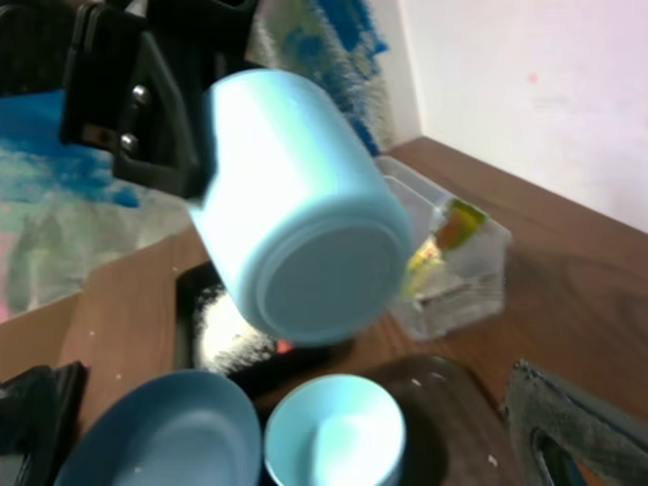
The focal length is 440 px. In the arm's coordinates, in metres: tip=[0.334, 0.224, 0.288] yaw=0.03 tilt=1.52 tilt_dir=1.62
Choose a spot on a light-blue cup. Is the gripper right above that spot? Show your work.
Light-blue cup: at (335, 431)
Spot straight below the gripper: below the image
Gap right in the image ≈ -0.046 m
Gap up in the image ≈ 0.219 m
Image right, in the arm's axes = (cos(yaw), sin(yaw)) = (cos(0.03), sin(0.03)) = (1.000, 0.030)
Image up, in the arm's axes = (-sin(yaw), cos(yaw)) = (-0.030, 1.000)
Move = gap right × image right + gap up × image up = -0.046 × (1.000, 0.030) + 0.219 × (-0.030, 1.000) = (-0.053, 0.218) m
Goal = tip + move = (0.334, 0.224) + (-0.053, 0.218) = (0.281, 0.442) m
Distance to move = √((-0.053)² + 0.218²) = 0.224 m
Lined up (within 0.02 m)? 0.224 ≥ 0.02, so no
